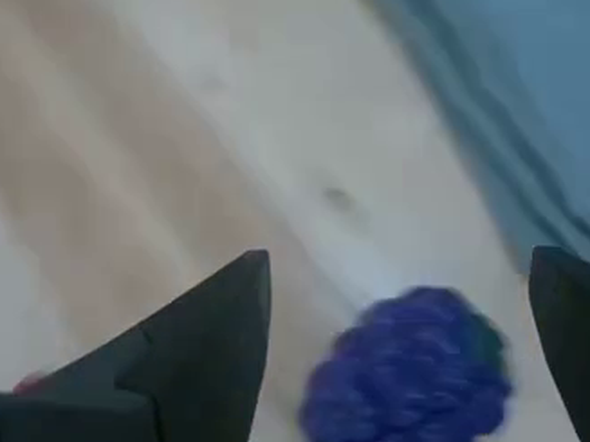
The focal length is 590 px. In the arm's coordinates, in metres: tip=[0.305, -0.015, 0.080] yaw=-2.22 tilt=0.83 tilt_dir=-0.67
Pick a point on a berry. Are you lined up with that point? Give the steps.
Berry: pixel (405, 379)
Spot straight below the gripper: (378, 336)
Gap right in the picture ≈ 0.007 m
Gap up in the picture ≈ -0.012 m
Picture right, in the arm's axes = (cos(yaw), sin(yaw)) = (cos(-2.22), sin(-2.22)) = (-0.605, -0.797)
Picture up, in the arm's axes = (-sin(yaw), cos(yaw)) = (0.797, -0.605)
Move = gap right × picture right + gap up × picture up = 0.007 × (-0.605, -0.797) + (-0.012) × (0.797, -0.605) = (-0.014, 0.002) m
Target = tip + move = (0.305, -0.015) + (-0.014, 0.002) = (0.291, -0.013) m
Length of the move = √((-0.014)² + 0.002²) = 0.014 m
Lined up (within 0.02 m)? 0.014 < 0.02, so yes
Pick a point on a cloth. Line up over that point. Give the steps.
Cloth: pixel (562, 94)
Spot straight below the gripper: (378, 336)
Gap right in the picture ≈ 0.076 m
Gap up in the picture ≈ 0.099 m
Picture right, in the arm's axes = (cos(yaw), sin(yaw)) = (cos(-2.22), sin(-2.22)) = (-0.605, -0.797)
Picture up, in the arm's axes = (-sin(yaw), cos(yaw)) = (0.797, -0.605)
Move = gap right × picture right + gap up × picture up = 0.076 × (-0.605, -0.797) + 0.099 × (0.797, -0.605) = (0.033, -0.120) m
Target = tip + move = (0.305, -0.015) + (0.033, -0.120) = (0.338, -0.135) m
Length of the move = √(0.033² + (-0.120)²) = 0.124 m
Lined up before the move (within 0.02 m)? 0.124 ≥ 0.02, so no
